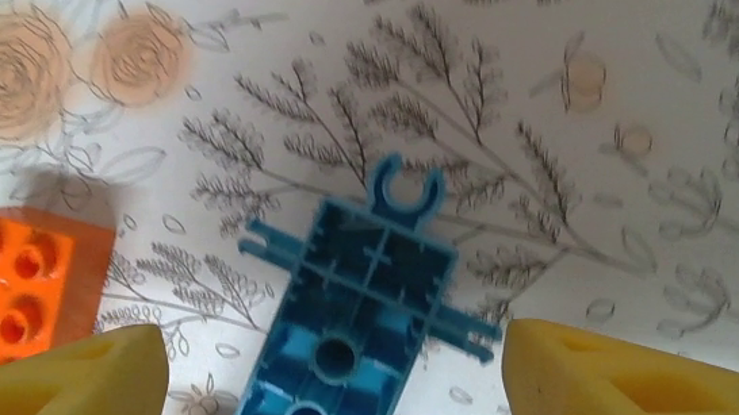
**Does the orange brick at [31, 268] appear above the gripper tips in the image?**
Yes

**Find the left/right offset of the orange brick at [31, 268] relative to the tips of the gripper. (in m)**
Left 0.076 m

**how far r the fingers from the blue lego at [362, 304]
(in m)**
0.026 m

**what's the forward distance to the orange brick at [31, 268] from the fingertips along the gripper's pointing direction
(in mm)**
38 mm

